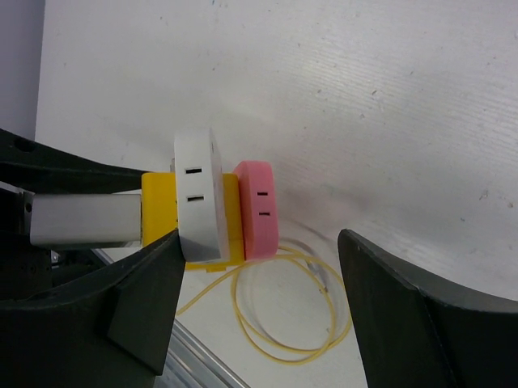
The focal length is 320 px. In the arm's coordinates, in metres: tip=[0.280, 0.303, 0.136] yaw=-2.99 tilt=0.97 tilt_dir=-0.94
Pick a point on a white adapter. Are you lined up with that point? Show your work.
White adapter: at (202, 218)
Going straight down, the gripper lands at: (351, 214)
Error right in the picture ~ -0.018 m
Error up in the picture ~ 0.010 m
Picture right, in the arm's axes = (cos(yaw), sin(yaw)) = (cos(-2.99), sin(-2.99)) = (-0.989, -0.151)
Picture up, in the arm's axes = (-sin(yaw), cos(yaw)) = (0.151, -0.989)
Move = error right * picture right + error up * picture up = -0.018 * (-0.989, -0.151) + 0.010 * (0.151, -0.989) = (0.019, -0.007) m
Goal = tip + move = (0.280, 0.303) + (0.019, -0.007) = (0.299, 0.296) m
Distance to move = sqrt(0.019**2 + (-0.007)**2) = 0.02025 m
Lined up (within 0.02 m)? 0.02025 >= 0.02, so no
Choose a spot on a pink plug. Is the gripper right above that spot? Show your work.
Pink plug: at (254, 174)
Going straight down, the gripper lands at: (351, 214)
Error right in the picture ~ -0.025 m
Error up in the picture ~ 0.030 m
Picture right, in the arm's axes = (cos(yaw), sin(yaw)) = (cos(-2.99), sin(-2.99)) = (-0.989, -0.151)
Picture up, in the arm's axes = (-sin(yaw), cos(yaw)) = (0.151, -0.989)
Move = error right * picture right + error up * picture up = -0.025 * (-0.989, -0.151) + 0.030 * (0.151, -0.989) = (0.029, -0.026) m
Goal = tip + move = (0.280, 0.303) + (0.029, -0.026) = (0.309, 0.277) m
Distance to move = sqrt(0.029**2 + (-0.026)**2) = 0.039 m
Lined up (within 0.02 m)? 0.039 >= 0.02, so no
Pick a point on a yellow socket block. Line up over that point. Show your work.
Yellow socket block: at (159, 185)
Going straight down, the gripper lands at: (351, 214)
Error right in the picture ~ -0.070 m
Error up in the picture ~ 0.024 m
Picture right, in the arm's axes = (cos(yaw), sin(yaw)) = (cos(-2.99), sin(-2.99)) = (-0.989, -0.151)
Picture up, in the arm's axes = (-sin(yaw), cos(yaw)) = (0.151, -0.989)
Move = error right * picture right + error up * picture up = -0.070 * (-0.989, -0.151) + 0.024 * (0.151, -0.989) = (0.073, -0.013) m
Goal = tip + move = (0.280, 0.303) + (0.073, -0.013) = (0.353, 0.290) m
Distance to move = sqrt(0.073**2 + (-0.013)**2) = 0.074 m
Lined up before the move (within 0.02 m)? 0.074 >= 0.02, so no
